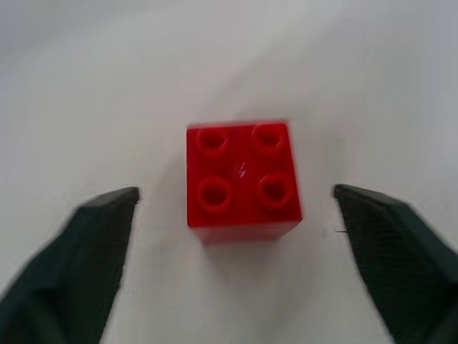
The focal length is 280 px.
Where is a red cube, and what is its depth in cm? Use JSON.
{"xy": [240, 175], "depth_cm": 9.1}
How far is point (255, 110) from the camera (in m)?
0.135
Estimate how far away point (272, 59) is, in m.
0.145
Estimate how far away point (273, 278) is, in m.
0.108
